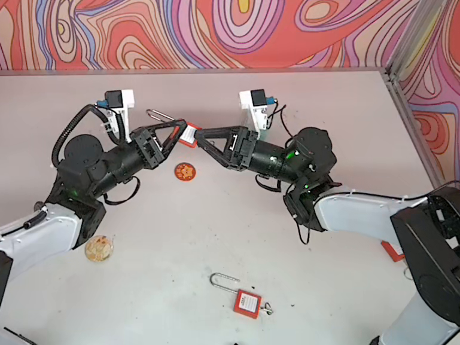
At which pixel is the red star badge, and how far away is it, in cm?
(185, 171), 102.3 cm
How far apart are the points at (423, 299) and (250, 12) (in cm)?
80.1
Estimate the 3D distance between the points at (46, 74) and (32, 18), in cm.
18.4
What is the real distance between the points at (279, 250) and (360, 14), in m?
0.662
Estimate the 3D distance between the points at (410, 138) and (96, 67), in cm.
85.9
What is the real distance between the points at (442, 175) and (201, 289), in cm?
67.9
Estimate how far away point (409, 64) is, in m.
1.235
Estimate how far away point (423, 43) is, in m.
1.163
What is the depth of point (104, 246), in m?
0.900
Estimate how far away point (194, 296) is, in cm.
84.5
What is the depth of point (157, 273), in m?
0.878
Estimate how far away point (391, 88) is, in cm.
124.3
